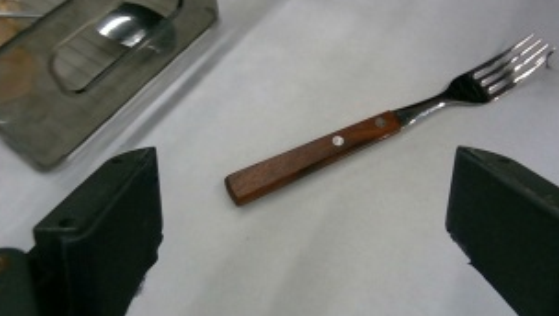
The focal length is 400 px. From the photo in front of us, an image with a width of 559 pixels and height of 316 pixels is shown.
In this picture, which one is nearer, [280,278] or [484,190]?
[484,190]

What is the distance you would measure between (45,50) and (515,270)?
18.3cm

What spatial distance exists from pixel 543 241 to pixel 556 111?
20.0cm

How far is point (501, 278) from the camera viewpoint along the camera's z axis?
0.281 ft

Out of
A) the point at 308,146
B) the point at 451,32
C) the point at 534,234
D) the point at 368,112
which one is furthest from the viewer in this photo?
the point at 451,32

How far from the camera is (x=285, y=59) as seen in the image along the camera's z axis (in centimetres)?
25.0

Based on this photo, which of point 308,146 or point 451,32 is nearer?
point 308,146

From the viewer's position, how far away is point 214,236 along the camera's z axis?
19.3cm

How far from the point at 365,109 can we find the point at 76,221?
189 millimetres

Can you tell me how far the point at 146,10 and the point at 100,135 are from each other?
3.58 inches

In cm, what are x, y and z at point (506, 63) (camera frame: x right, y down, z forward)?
(14.2, -5.9, 24.8)

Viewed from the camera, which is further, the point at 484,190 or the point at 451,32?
the point at 451,32

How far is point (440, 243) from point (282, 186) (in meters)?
0.08

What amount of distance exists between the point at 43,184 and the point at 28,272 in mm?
167

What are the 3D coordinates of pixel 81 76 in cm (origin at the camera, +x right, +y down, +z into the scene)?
(-12.1, -5.0, 23.9)

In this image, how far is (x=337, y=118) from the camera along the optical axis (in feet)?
0.75

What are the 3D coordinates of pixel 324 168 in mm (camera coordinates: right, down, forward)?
(24, 5, 212)

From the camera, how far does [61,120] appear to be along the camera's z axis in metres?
0.19

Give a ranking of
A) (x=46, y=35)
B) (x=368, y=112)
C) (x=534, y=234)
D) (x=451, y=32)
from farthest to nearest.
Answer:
1. (x=451, y=32)
2. (x=368, y=112)
3. (x=46, y=35)
4. (x=534, y=234)

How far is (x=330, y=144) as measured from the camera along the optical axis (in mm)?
209

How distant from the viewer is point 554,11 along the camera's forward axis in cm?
27.5

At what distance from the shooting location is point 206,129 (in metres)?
0.22

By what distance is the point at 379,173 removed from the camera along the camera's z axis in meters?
0.21
